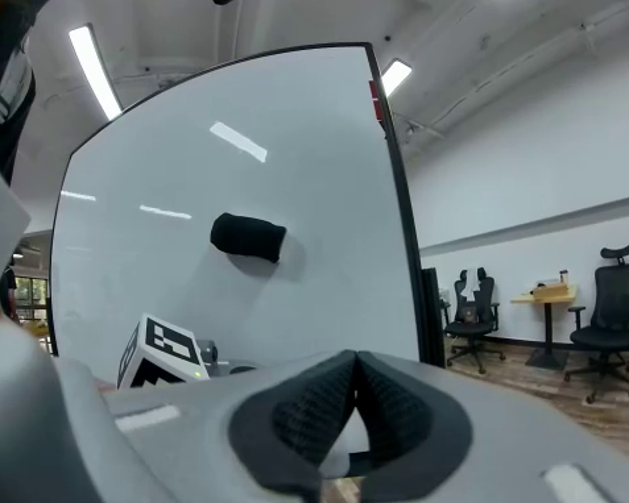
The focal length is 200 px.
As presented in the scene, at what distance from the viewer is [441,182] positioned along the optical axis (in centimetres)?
244.2

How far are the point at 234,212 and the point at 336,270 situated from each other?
0.201 m

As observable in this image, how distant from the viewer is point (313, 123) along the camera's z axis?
343mm

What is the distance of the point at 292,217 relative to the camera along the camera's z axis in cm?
32.3

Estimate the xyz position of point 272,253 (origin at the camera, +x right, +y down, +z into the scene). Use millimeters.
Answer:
(-60, 3, 286)

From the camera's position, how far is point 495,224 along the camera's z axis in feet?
5.617

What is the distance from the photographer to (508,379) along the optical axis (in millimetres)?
1064

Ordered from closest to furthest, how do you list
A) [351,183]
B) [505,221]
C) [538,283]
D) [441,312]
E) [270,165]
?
[441,312], [351,183], [270,165], [538,283], [505,221]

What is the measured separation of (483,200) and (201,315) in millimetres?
2783

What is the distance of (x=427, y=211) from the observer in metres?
2.721

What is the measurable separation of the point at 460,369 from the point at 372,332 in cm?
226.0

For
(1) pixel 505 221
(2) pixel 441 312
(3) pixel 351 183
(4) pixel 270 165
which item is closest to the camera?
(2) pixel 441 312

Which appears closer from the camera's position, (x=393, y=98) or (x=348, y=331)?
(x=348, y=331)

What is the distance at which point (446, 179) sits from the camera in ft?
7.698

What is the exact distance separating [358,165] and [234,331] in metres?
0.344

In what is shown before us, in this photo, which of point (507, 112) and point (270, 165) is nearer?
point (270, 165)

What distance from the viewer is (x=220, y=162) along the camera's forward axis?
360mm

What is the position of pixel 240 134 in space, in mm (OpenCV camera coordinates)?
(-153, -226, 363)

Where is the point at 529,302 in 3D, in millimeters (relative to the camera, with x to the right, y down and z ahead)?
(1891, 475, 1117)

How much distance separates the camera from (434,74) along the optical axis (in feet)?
4.933

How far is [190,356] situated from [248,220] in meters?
0.191

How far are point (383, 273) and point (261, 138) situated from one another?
329mm
